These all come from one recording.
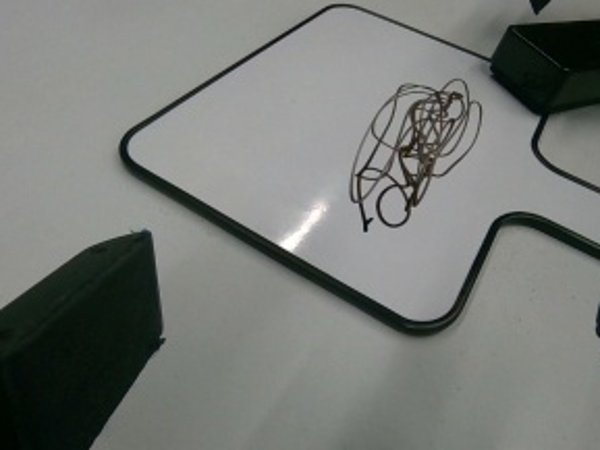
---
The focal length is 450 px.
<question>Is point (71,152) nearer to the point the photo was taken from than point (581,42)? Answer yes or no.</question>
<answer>yes</answer>
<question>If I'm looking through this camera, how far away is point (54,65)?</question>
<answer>24.5cm</answer>
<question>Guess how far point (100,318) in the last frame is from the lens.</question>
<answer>7.2cm</answer>
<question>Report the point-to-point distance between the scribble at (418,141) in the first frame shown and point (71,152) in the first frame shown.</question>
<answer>16.0cm</answer>
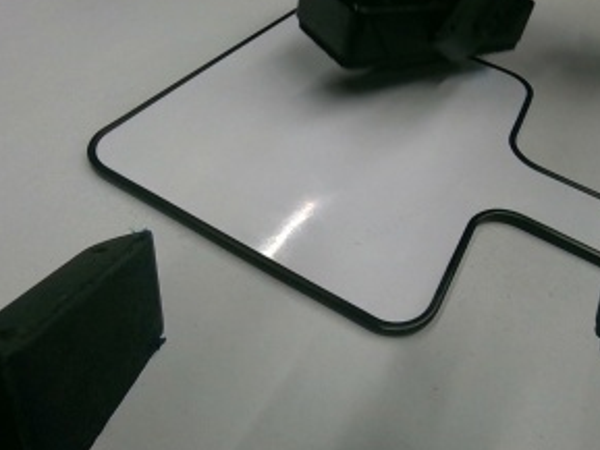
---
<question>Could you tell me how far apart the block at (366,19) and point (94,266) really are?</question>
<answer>16.2cm</answer>
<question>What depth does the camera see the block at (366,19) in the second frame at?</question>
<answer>19.2cm</answer>
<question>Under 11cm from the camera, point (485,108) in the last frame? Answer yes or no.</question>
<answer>no</answer>
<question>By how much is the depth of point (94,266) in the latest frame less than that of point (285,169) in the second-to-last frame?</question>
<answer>12.5cm</answer>
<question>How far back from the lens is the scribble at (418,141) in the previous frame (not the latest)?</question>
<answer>22.2cm</answer>
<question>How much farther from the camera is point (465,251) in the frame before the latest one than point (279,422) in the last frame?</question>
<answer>4.2cm</answer>
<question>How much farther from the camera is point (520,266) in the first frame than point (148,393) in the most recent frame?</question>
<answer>3.9cm</answer>
